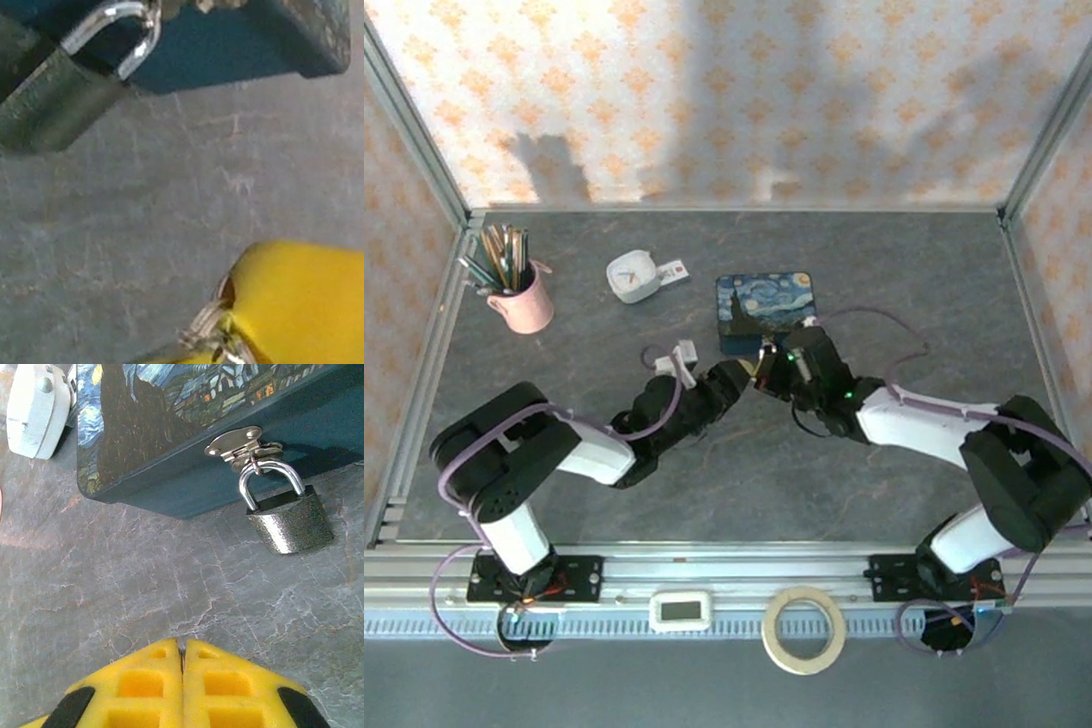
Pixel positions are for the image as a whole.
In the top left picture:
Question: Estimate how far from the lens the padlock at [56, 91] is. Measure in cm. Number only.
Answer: 17.6

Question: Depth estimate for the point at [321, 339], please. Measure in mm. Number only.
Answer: 108

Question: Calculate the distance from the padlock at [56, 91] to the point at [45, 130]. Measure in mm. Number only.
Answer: 14

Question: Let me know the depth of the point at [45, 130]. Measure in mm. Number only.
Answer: 186

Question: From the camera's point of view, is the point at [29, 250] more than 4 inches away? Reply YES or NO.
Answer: YES.

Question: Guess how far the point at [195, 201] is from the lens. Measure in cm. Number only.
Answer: 27.8

